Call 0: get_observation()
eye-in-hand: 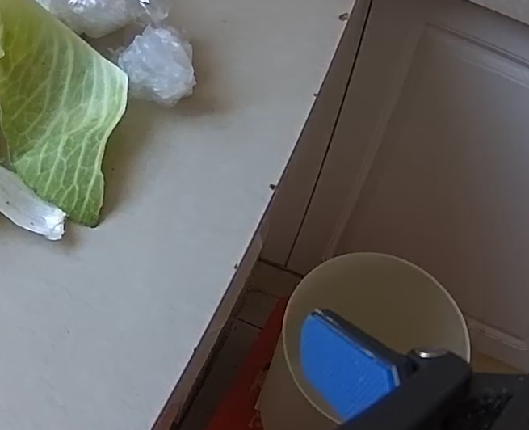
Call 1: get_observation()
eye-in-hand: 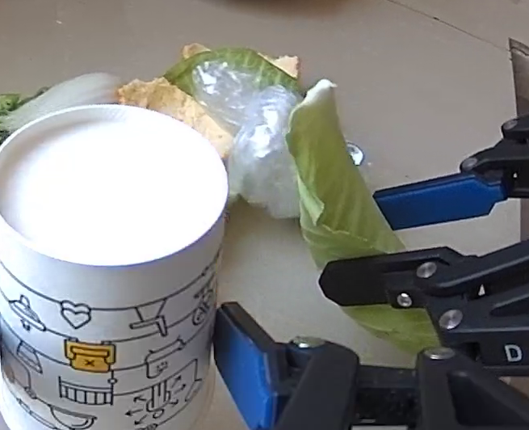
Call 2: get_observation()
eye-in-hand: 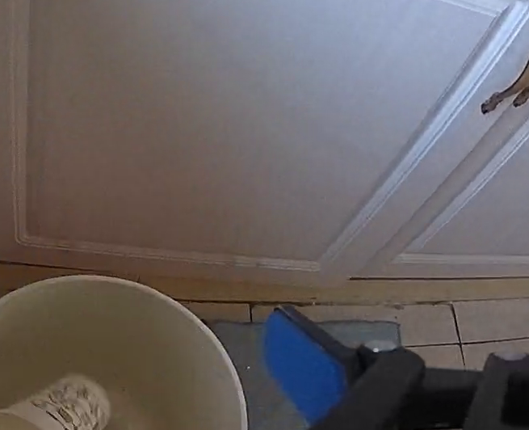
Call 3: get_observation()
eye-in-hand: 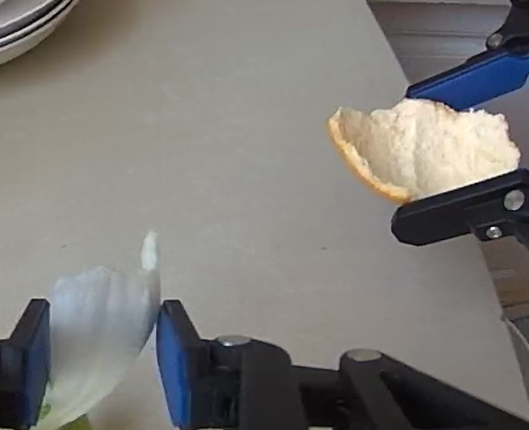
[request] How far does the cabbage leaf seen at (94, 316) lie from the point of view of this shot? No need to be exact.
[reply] ~5 inches.
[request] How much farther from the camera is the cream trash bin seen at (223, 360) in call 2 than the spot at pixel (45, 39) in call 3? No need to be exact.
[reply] 5 inches.
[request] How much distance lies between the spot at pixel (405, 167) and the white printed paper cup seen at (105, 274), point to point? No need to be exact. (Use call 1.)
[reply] ~12 inches.
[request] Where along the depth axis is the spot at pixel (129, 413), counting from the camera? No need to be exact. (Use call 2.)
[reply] ~25 inches.
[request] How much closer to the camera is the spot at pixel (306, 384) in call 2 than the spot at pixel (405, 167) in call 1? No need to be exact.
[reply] 10 inches.
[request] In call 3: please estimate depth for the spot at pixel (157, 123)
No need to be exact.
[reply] ~13 inches.
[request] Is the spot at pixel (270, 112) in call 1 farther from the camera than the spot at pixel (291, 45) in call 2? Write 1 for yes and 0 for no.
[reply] 0
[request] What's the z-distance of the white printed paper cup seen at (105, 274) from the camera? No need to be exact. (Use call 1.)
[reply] ~4 inches.
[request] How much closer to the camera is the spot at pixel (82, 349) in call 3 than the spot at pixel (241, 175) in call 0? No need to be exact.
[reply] 8 inches.
